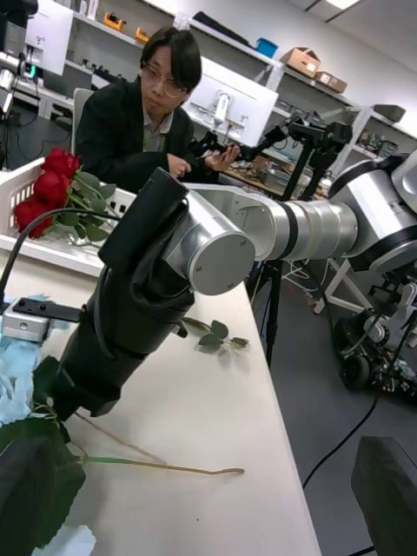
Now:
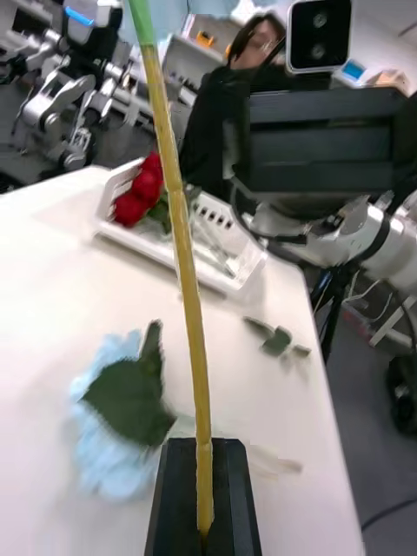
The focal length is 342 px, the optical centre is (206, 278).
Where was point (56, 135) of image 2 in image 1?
out of view
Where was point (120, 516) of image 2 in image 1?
out of view
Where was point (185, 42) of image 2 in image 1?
[93, 24]
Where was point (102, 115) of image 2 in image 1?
[4, 110]
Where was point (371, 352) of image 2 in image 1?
[316, 319]
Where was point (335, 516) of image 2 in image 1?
[285, 511]
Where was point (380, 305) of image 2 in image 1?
[320, 274]
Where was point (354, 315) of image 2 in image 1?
[296, 287]
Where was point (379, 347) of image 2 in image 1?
[323, 314]
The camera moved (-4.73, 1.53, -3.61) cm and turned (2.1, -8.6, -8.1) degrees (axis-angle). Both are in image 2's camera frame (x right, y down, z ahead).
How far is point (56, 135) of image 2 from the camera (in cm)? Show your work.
Same point in image 1: out of view, so can't triangulate
Depth ≈ 196.7 cm
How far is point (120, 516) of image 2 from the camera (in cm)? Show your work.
Same point in image 1: out of view, so can't triangulate
Depth ≈ 31.1 cm
